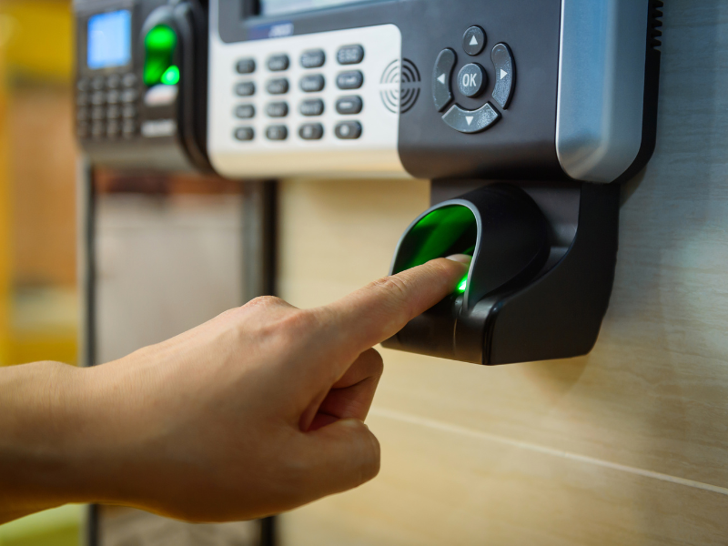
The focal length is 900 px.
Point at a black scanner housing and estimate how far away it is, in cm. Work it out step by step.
Location: (519, 274)
Endpoints: (386, 347), (619, 203)
Size in the image = √((619 − 386)² + (347 − 203)²) = 274 px
Real size ≈ 9.3 cm
Distance = focal length × real size / size in the image = 900 × 9.3 / 274 = 30.5 cm
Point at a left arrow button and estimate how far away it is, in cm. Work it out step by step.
Location: (443, 78)
Endpoints: (439, 111), (448, 48)
Size in the image = √((448 − 439)² + (111 − 48)²) = 64 px
Real size ≈ 2.2 cm
Distance = focal length × real size / size in the image = 900 × 2.2 / 64 = 30.9 cm
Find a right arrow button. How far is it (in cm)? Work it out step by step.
Location: (503, 74)
Endpoints: (502, 43), (504, 107)
Size in the image = √((504 − 502)² + (107 − 43)²) = 64 px
Real size ≈ 2.2 cm
Distance = focal length × real size / size in the image = 900 × 2.2 / 64 = 30.9 cm
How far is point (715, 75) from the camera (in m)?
0.319
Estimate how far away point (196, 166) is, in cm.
42.2
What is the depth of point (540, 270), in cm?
30.6
